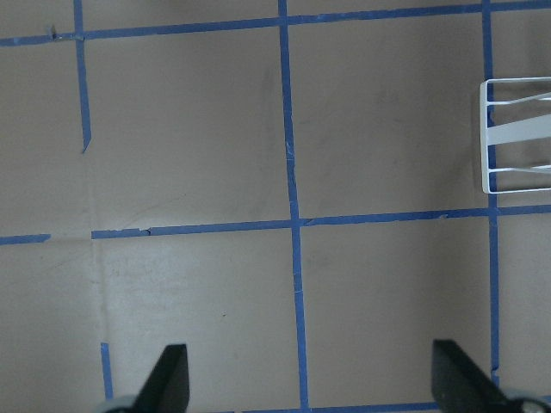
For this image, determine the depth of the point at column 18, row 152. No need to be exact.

Somewhere near 487 mm.

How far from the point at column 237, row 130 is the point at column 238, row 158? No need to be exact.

Around 34 mm, point to point.

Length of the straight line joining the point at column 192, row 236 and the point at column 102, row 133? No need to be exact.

Close to 164 mm.

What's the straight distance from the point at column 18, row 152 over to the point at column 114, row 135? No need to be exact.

Best guess: 121 mm.

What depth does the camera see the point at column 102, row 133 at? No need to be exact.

Depth: 484 mm.

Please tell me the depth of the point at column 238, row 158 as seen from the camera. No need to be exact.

About 483 mm from the camera.

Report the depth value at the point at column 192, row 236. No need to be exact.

491 mm from the camera.

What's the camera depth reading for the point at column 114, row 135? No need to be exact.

Its depth is about 484 mm.

